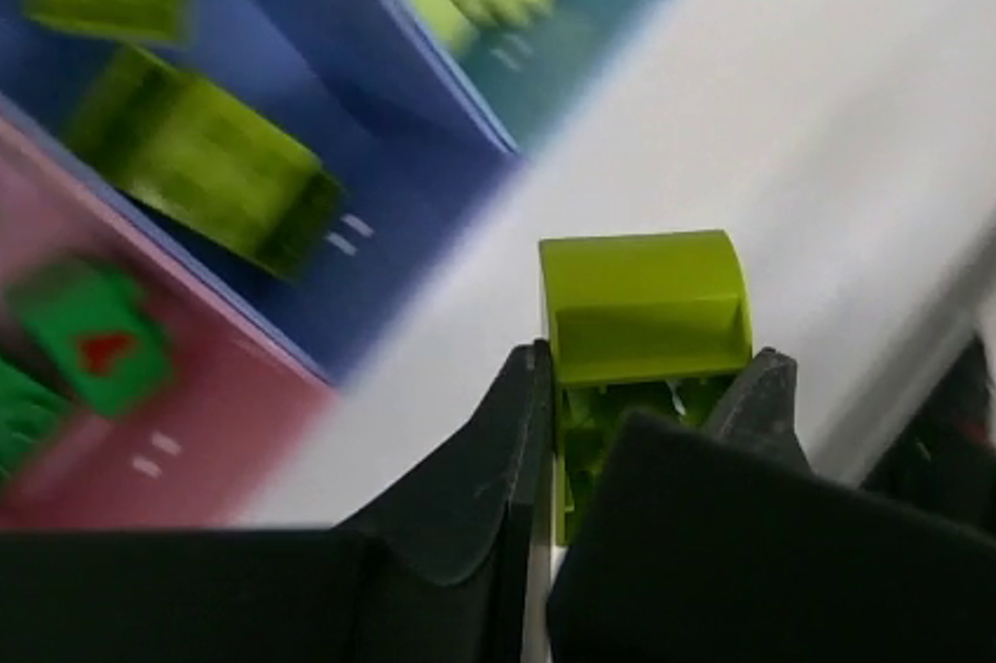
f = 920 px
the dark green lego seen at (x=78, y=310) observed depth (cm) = 20.9
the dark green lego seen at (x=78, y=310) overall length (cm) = 3.8
